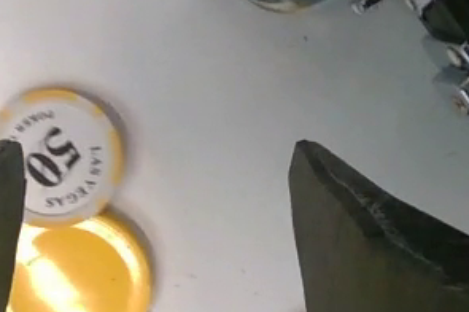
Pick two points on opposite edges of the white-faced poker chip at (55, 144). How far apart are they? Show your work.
Physical size ≈ 4.0 cm
Edge pixels: (30, 93), (91, 215)
Size in the image = √((91 − 30)² + (215 − 93)²) = 136 px
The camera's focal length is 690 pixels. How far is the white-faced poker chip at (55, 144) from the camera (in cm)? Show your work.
Depth = focal length × physical size ÷ size in the image = 690 × 4.0 ÷ 136 = 20.3 cm
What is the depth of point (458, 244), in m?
0.090
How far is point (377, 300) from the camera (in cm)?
9.1
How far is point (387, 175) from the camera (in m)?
0.204
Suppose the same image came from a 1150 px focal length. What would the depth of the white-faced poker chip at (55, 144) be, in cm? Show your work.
Depth = focal length × physical size ÷ size in the image = 1150 × 4.0 ÷ 136 = 33.8 cm
